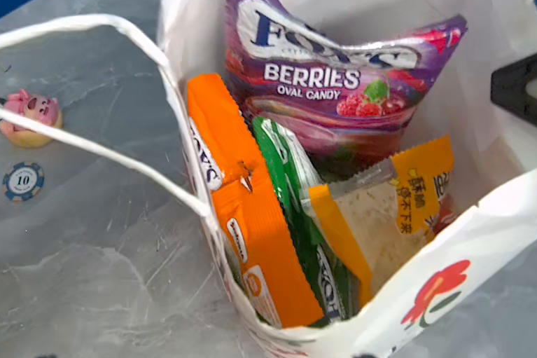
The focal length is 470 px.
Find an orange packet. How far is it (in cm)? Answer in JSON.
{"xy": [248, 226], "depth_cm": 24.1}
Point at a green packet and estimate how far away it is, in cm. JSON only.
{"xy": [313, 263], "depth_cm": 24.2}
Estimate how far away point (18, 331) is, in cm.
39.5
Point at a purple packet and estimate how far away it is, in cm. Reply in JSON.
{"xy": [335, 81], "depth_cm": 24.9}
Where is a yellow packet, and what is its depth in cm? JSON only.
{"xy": [414, 190], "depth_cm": 23.5}
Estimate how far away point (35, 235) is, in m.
0.44
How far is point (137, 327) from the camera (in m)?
0.39
